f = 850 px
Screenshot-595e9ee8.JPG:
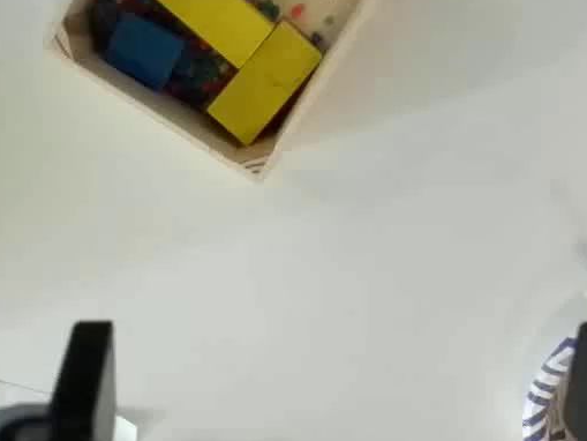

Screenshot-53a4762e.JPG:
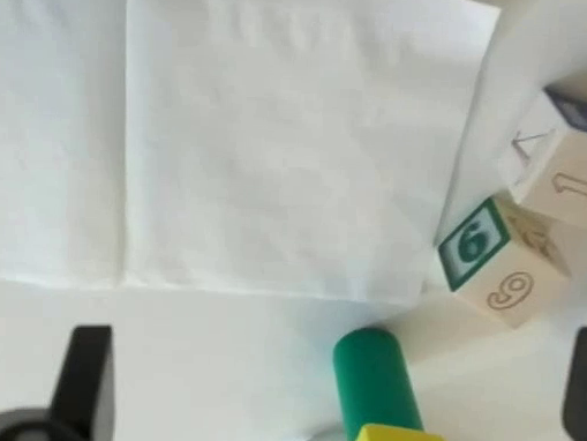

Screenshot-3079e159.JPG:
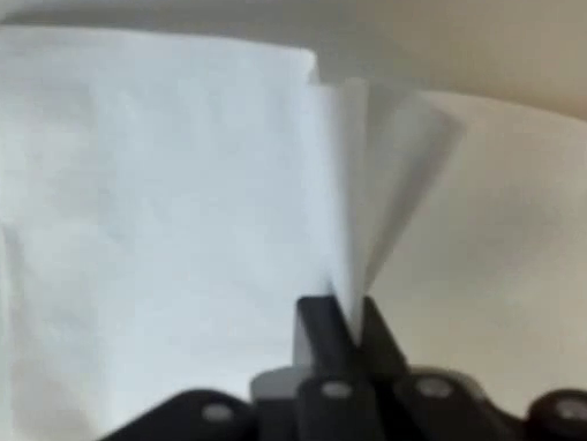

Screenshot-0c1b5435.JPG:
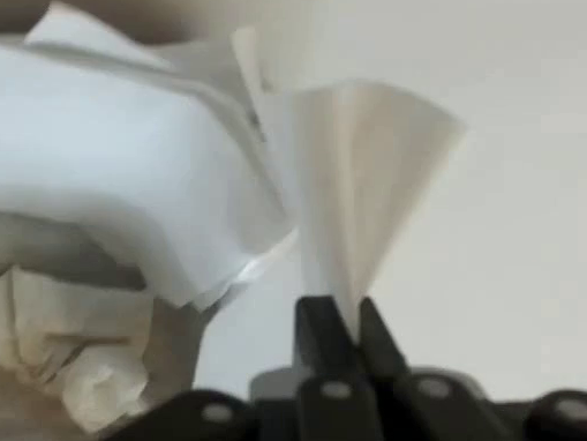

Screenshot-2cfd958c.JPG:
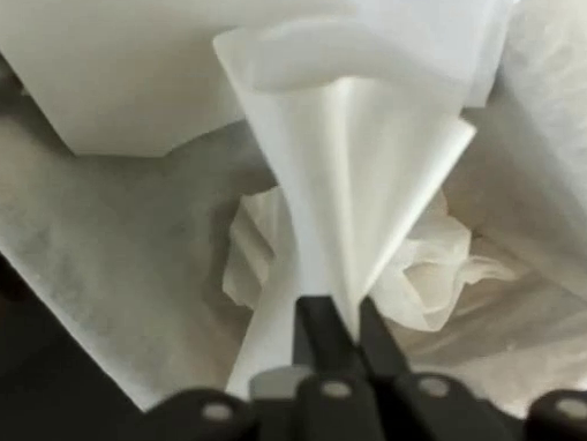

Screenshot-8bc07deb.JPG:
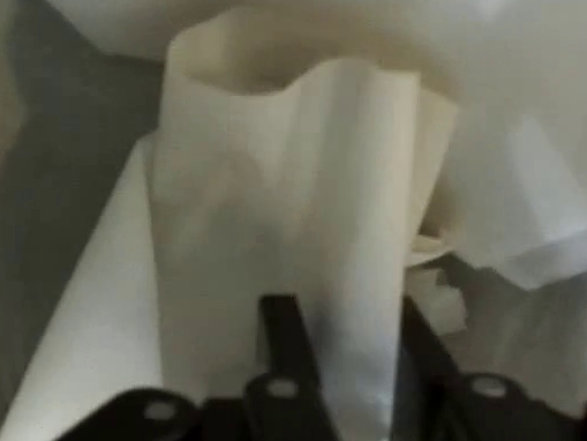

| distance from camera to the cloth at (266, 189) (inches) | 6.3 |
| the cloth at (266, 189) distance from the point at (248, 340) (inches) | 1.2 |
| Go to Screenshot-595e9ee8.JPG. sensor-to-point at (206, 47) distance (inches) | 18.5 |
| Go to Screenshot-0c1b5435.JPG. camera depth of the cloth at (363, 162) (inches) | 6.3 |
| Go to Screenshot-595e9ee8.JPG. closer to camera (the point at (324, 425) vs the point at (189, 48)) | point at (189, 48) |
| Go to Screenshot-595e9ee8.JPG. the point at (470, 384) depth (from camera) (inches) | 20.9 |
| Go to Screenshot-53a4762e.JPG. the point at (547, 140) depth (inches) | 11.4 |
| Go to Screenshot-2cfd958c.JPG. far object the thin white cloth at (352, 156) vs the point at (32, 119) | point at (32, 119) |
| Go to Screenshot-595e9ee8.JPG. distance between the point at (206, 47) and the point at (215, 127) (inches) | 1.7 |
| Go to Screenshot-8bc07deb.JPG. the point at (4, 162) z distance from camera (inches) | 6.8 |
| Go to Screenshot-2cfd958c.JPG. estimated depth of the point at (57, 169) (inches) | 9.2 |
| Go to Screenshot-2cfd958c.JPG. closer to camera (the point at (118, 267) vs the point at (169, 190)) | point at (118, 267) |
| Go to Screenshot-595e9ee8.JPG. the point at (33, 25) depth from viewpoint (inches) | 18.6 |
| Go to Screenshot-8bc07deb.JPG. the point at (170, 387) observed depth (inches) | 6.5 |
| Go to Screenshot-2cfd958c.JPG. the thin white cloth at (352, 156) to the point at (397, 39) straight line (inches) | 2.8 |
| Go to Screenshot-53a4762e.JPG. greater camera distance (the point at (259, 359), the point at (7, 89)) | point at (259, 359) |
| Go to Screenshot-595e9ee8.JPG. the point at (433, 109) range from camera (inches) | 19.0 |
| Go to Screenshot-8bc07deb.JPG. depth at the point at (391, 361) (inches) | 6.1 |
